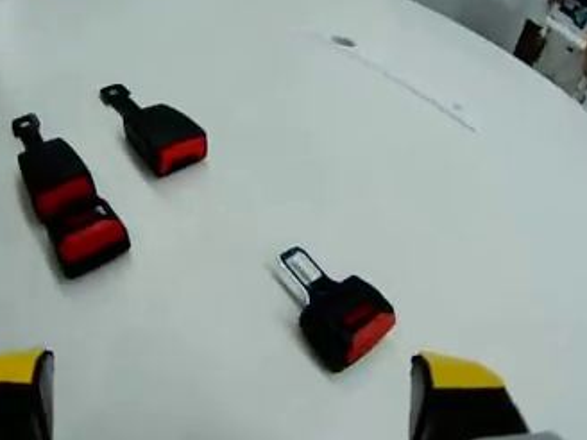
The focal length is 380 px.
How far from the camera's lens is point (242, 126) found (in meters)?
0.363

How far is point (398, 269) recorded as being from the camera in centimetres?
29.2

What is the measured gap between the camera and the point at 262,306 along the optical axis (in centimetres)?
24.4

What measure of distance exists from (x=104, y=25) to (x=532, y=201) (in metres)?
0.650

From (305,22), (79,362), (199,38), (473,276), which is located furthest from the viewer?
(305,22)

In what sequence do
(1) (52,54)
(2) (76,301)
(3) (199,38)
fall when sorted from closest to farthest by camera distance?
(2) (76,301), (1) (52,54), (3) (199,38)

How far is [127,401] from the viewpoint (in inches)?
7.15

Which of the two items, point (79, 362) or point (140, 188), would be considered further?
point (140, 188)

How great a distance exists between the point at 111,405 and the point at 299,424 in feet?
0.353

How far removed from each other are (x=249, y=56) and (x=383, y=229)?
30.3 centimetres

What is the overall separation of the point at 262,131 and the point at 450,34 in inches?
27.77

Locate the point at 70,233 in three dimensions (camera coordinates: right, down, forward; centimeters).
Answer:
(-13.7, 1.0, 20.7)

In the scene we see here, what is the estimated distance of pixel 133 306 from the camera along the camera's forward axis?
0.220 meters

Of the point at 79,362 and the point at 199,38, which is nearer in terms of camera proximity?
the point at 79,362

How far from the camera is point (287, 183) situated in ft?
1.062

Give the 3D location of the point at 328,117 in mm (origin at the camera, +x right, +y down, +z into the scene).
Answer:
(41, -111, 406)

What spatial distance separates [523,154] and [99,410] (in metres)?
0.575

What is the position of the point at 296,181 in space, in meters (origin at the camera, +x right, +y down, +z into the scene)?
(0.003, -0.033, 0.328)

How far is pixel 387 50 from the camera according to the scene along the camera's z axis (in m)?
0.596

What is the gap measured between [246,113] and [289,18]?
33.8cm

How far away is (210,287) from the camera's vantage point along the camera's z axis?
0.244 m

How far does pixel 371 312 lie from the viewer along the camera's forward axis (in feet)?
0.738

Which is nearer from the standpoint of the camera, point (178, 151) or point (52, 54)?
point (178, 151)
